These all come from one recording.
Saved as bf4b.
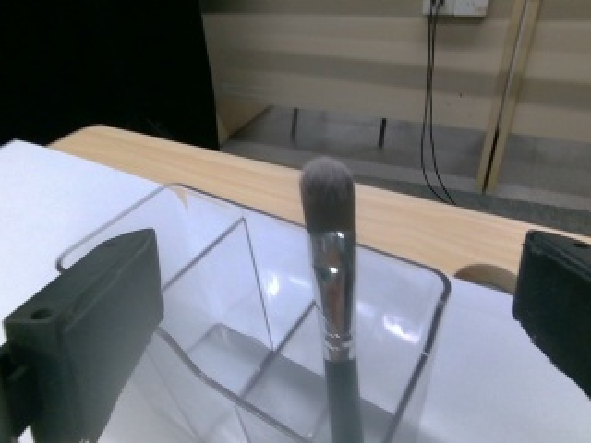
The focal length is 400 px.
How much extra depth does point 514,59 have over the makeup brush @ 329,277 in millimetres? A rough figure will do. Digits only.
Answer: 984
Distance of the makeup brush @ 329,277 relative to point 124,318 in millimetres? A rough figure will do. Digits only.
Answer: 78
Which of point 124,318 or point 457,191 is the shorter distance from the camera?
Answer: point 124,318
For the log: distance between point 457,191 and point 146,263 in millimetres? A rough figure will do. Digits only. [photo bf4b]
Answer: 1519
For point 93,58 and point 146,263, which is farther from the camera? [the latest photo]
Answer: point 93,58
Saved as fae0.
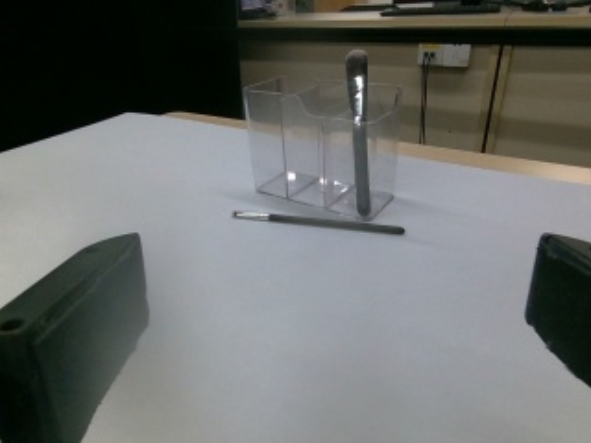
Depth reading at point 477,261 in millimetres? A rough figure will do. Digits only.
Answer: 281
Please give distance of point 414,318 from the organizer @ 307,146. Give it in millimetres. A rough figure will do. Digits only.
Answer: 166
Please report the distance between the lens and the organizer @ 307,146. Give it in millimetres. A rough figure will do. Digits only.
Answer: 334
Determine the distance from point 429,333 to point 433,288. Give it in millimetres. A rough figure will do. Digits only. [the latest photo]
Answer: 41
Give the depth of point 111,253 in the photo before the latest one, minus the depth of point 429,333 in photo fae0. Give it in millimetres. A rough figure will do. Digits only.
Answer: -151
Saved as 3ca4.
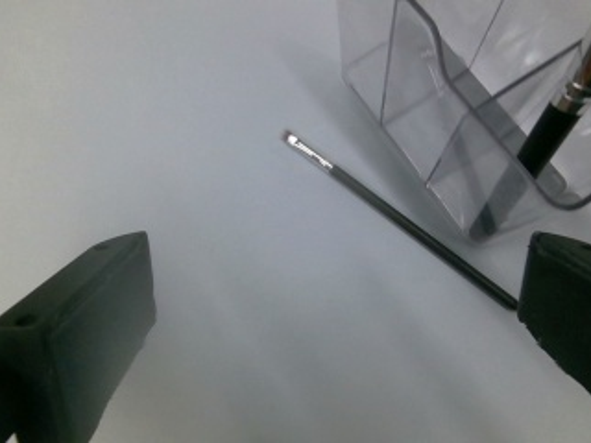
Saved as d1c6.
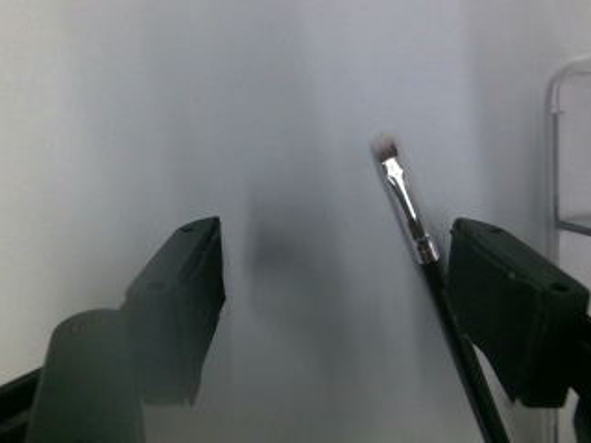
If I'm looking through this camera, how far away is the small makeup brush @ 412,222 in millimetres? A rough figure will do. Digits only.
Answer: 112
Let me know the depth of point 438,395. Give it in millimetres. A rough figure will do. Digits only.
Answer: 121
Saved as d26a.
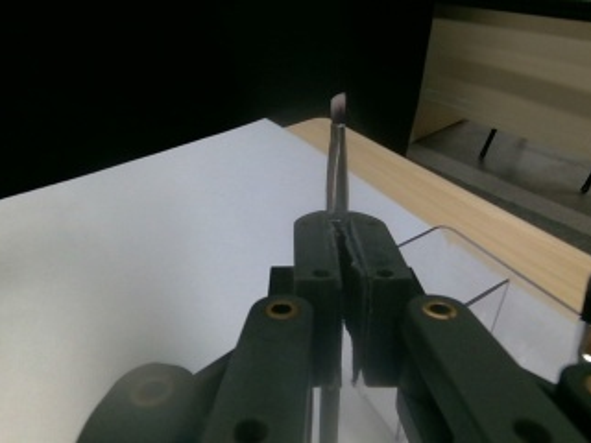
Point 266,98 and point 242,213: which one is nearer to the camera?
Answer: point 242,213
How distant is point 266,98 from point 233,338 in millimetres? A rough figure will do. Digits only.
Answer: 912
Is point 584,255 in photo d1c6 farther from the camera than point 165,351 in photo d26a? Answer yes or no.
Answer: No
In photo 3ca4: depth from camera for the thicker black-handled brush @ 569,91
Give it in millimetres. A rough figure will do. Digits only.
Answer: 134
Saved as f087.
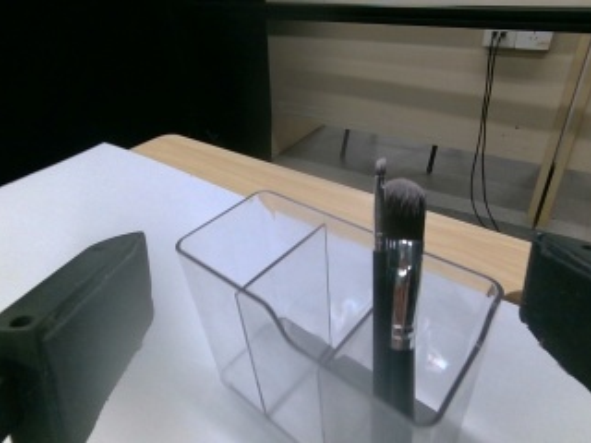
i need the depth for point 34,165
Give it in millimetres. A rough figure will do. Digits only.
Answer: 1082
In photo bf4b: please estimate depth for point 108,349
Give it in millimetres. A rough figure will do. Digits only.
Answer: 67
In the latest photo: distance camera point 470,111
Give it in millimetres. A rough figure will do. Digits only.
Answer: 1286
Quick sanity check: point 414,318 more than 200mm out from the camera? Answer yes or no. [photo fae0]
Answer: Yes
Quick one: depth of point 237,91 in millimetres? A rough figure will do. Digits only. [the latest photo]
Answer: 1327
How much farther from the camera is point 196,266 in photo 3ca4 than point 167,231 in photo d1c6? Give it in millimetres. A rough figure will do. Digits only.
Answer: 104
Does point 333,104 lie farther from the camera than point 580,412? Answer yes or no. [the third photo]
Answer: Yes
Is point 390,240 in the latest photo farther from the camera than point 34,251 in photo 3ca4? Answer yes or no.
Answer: No
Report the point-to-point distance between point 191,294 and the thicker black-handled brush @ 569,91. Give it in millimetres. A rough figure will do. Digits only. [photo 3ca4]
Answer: 189
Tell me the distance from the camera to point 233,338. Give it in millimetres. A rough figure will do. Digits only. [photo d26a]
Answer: 285
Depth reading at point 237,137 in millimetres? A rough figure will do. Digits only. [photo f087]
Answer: 1453
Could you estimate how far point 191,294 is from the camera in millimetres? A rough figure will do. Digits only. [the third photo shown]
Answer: 216
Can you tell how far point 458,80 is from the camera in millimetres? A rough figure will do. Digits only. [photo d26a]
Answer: 1495
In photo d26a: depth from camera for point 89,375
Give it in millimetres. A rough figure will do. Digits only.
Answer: 270
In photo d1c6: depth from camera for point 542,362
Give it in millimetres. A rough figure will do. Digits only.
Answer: 65
